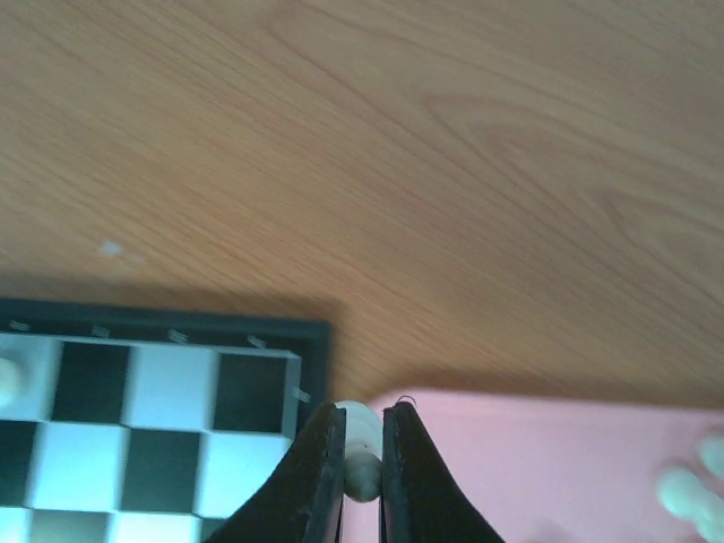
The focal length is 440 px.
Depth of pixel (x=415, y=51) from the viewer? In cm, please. About 22.1cm.
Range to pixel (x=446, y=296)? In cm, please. About 20.3cm.
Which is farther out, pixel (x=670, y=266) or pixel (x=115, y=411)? Pixel (x=670, y=266).
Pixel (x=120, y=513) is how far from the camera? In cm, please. About 16.7cm.
